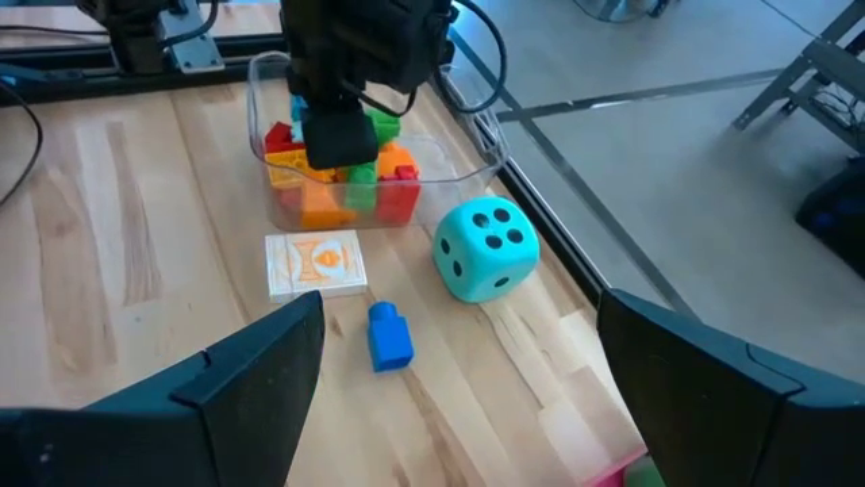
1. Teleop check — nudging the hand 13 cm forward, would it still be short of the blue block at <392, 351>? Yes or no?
Yes.
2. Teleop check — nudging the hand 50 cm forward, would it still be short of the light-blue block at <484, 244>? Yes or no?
No.
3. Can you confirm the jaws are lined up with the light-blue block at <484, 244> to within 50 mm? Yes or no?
No.
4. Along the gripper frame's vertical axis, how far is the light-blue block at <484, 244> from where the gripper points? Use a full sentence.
The gripper's vertical error to the light-blue block at <484, 244>, expressed in its own frame, is 0.094 m down.
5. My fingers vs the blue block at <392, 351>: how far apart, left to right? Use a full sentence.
Seen from the wrist camera, the blue block at <392, 351> is offset from the fingertips by 0.044 m left.
